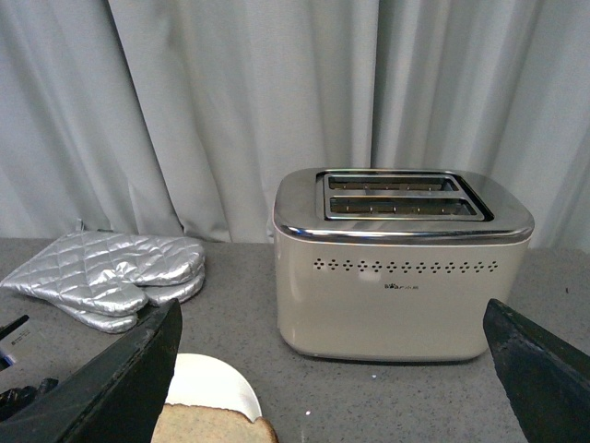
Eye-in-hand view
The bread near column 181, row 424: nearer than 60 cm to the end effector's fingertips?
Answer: yes
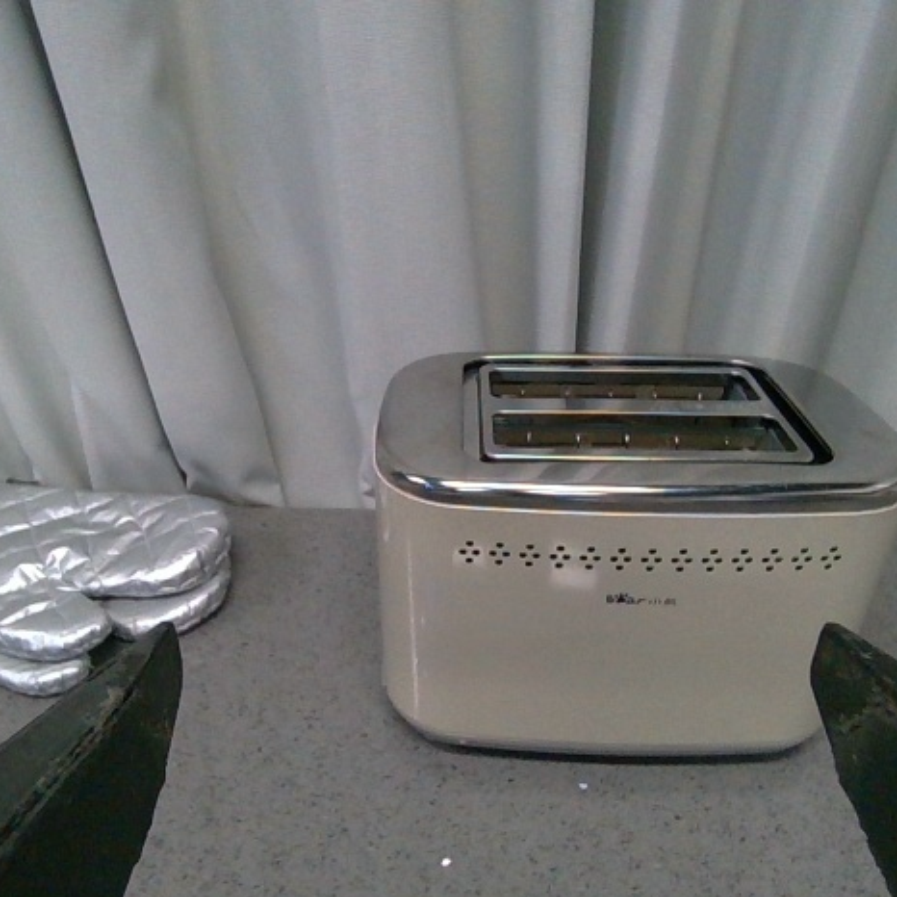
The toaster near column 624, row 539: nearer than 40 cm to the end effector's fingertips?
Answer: yes
